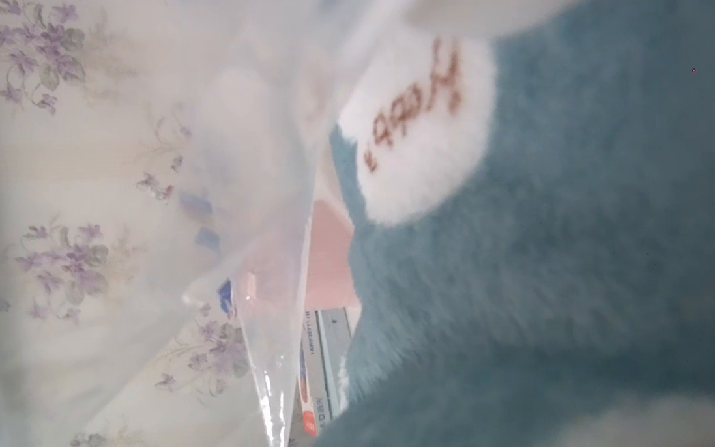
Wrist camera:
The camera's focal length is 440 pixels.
depth of point (128, 267)
Tell me briefly.
48.2 centimetres.
Is the blanket at (606, 259) at less than 11 centimetres from the camera? Reply YES or NO.
YES
Out of point (454, 198) and point (379, 169), which one is the farther away? Tell me briefly.
Point (379, 169).
Work out how far point (424, 111) is from the camera's viewpoint. Tell me briefly.
8.6 centimetres, roughly.
depth of point (145, 324)
Tell me briefly.
Roughly 49.0 centimetres from the viewpoint.
depth from camera for point (519, 333)
Answer in a sentence.
It's 6.9 centimetres away.
how far is point (519, 333) from the blanket at (606, 259) in real life
Tell me briefly.
About 1.5 centimetres, straight-line.
